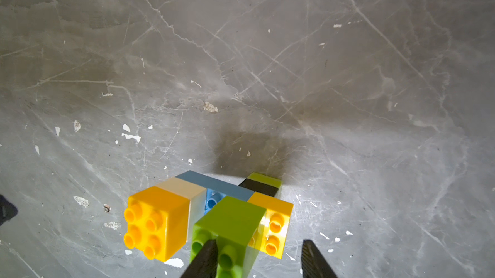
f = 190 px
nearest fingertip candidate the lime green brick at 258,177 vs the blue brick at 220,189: The blue brick
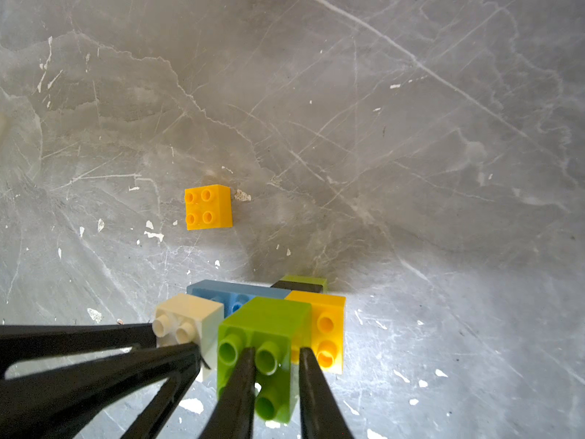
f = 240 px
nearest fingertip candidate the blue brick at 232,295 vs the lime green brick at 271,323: The lime green brick
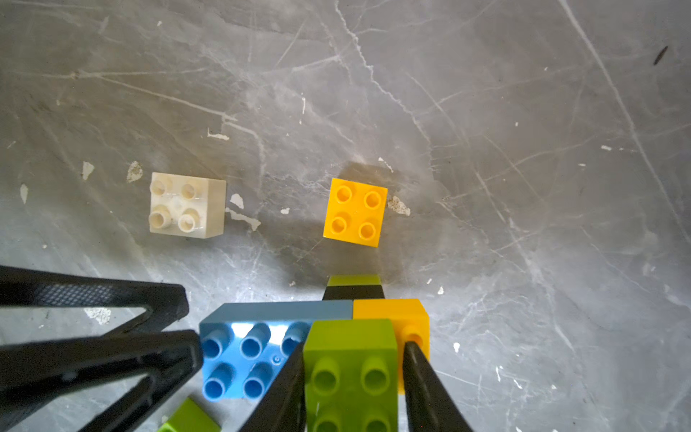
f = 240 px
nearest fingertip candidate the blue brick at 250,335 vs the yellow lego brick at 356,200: The blue brick
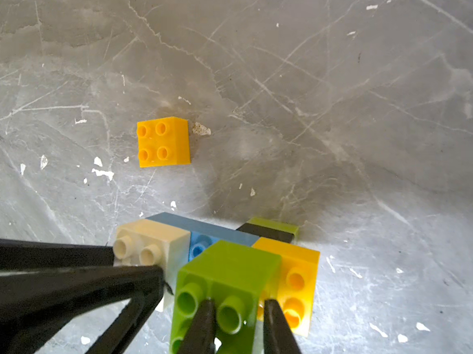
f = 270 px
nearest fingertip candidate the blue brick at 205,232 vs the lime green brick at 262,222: The blue brick
